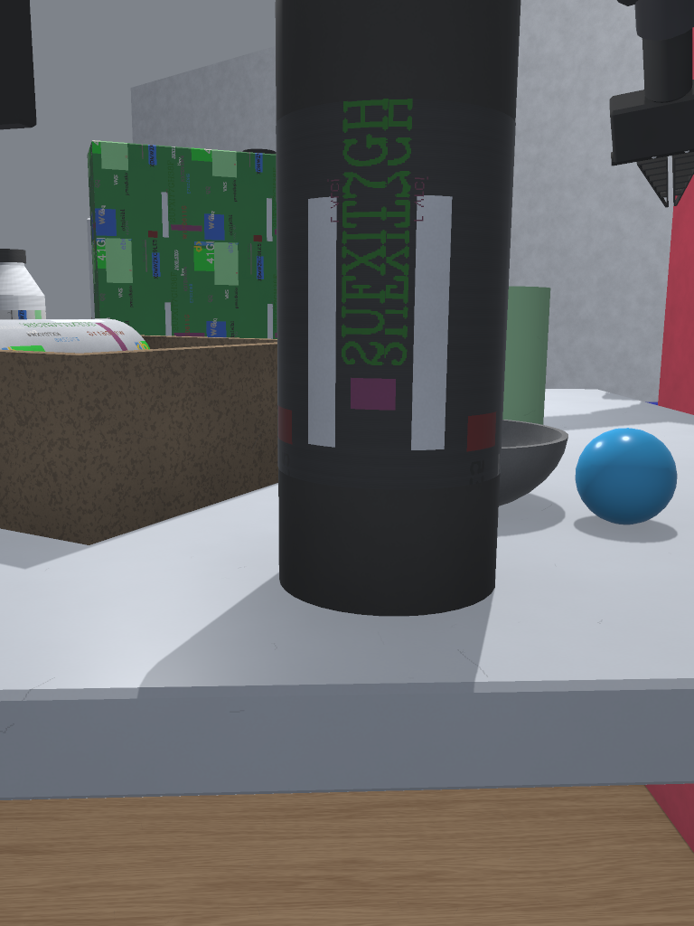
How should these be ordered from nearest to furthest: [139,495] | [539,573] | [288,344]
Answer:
[288,344], [539,573], [139,495]

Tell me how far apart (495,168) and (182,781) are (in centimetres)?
19.1

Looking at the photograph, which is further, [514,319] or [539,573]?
[514,319]

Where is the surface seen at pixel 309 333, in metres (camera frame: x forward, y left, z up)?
(0.247, 0.011, 0.039)

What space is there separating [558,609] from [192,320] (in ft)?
1.46

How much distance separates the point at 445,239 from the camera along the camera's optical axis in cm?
23.4

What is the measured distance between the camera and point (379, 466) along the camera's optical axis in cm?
24.4

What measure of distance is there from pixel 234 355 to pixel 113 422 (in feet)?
0.29

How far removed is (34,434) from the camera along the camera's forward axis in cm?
32.9

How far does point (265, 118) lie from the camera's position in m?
4.78

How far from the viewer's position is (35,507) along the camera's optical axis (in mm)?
336

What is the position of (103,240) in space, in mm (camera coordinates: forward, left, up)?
(600, 179, 163)

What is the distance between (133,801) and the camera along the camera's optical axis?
172.8cm

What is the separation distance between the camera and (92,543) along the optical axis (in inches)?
12.85

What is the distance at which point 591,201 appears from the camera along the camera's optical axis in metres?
3.57

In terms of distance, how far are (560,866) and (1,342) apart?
1.50m

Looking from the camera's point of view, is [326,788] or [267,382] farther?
[267,382]

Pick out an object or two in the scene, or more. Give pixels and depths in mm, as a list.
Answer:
- ball [626, 476]: 342 mm
